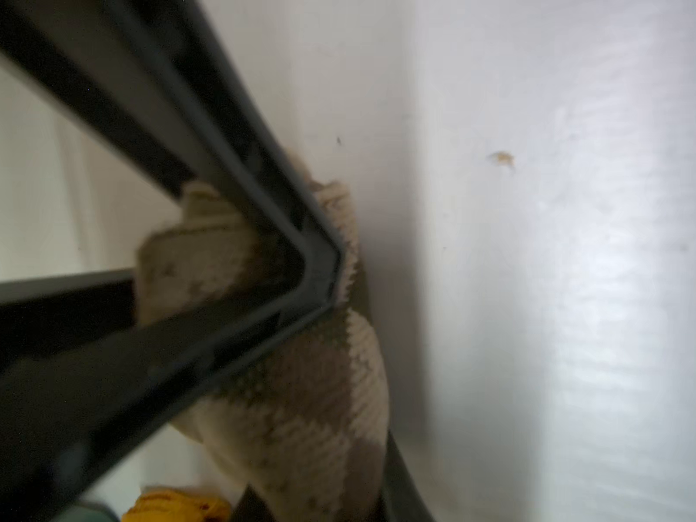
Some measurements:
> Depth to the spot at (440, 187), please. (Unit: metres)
0.079 m
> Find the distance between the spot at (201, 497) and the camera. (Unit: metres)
0.066 m
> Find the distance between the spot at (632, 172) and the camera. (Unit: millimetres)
65 mm
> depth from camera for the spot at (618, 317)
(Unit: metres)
0.070 m
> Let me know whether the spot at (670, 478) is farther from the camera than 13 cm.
no
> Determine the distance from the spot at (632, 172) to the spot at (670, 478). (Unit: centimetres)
6.6 cm
